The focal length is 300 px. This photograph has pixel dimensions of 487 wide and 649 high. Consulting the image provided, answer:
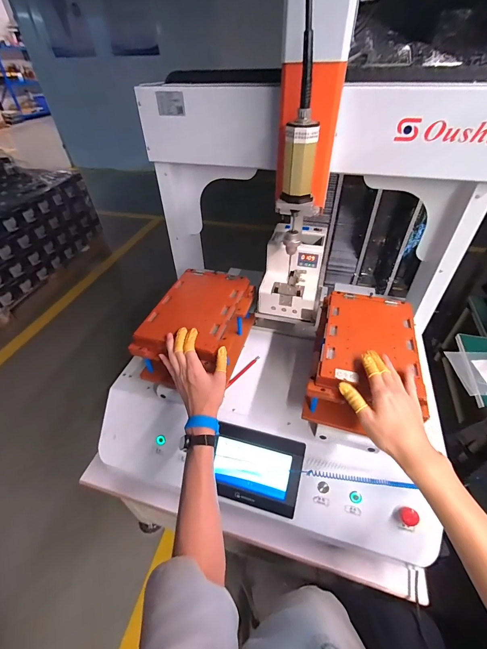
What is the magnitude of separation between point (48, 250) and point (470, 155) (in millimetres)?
2081

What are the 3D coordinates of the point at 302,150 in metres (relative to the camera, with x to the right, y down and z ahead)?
(0.092, -0.270, 0.462)

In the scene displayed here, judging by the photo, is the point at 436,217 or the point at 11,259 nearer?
the point at 436,217

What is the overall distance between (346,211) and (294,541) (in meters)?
1.29

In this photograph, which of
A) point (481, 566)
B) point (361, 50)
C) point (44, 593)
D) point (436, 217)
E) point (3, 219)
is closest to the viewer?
point (481, 566)

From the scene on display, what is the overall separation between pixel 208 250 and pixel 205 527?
52.99 inches

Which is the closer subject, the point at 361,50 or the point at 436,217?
the point at 436,217

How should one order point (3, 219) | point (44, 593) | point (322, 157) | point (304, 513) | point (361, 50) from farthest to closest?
point (3, 219), point (44, 593), point (361, 50), point (304, 513), point (322, 157)

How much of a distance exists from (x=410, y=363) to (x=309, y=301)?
24.2cm

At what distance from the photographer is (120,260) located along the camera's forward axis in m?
2.40

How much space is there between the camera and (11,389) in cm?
171.3

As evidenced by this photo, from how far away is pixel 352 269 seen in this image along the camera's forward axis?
4.953 ft

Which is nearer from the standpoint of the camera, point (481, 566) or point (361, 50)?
point (481, 566)

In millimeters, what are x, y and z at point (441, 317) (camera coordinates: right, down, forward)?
(981, -33, 1476)

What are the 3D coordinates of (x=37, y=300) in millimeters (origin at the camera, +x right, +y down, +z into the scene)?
(-1271, -145, 1834)

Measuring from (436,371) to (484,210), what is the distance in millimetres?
343

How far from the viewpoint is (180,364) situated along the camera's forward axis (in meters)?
0.53

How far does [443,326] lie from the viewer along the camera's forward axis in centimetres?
149.5

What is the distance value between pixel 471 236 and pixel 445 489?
1.687 feet

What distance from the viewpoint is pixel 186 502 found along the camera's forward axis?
0.43 metres

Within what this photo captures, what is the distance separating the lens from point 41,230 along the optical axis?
1.78 m

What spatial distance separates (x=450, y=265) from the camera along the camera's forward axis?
0.66 m

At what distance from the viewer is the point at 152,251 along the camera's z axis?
8.270 ft
